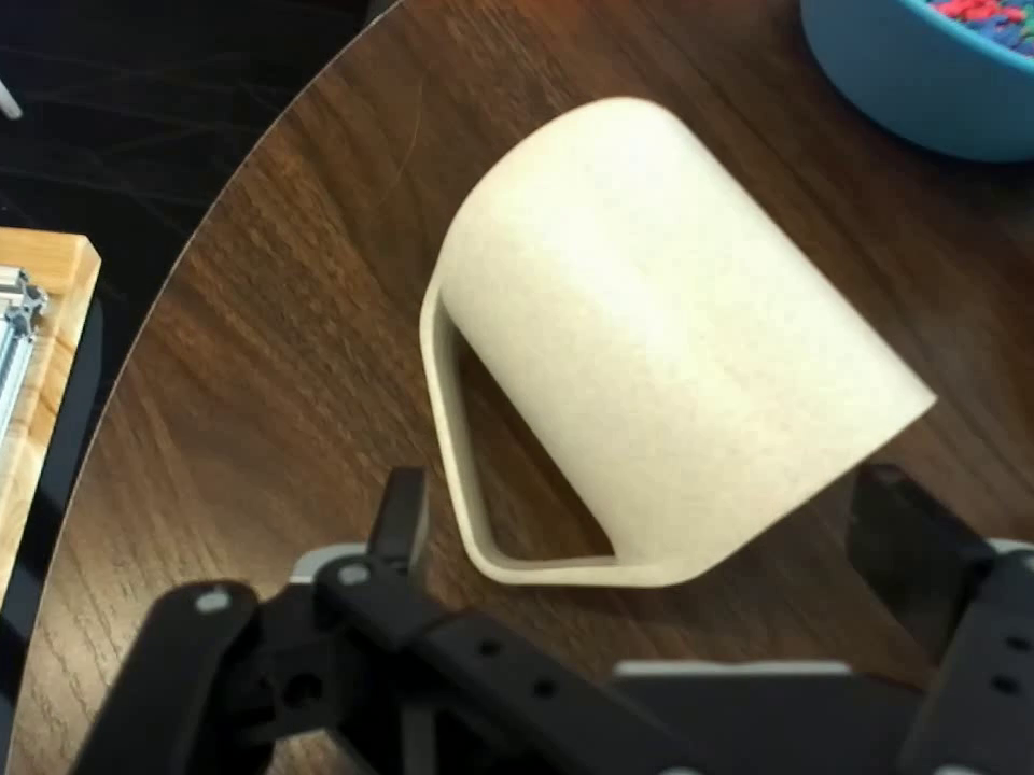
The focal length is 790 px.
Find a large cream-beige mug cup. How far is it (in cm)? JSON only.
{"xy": [664, 335], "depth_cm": 15.5}
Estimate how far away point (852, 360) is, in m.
0.149
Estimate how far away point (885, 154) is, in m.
0.279
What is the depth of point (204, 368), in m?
0.227
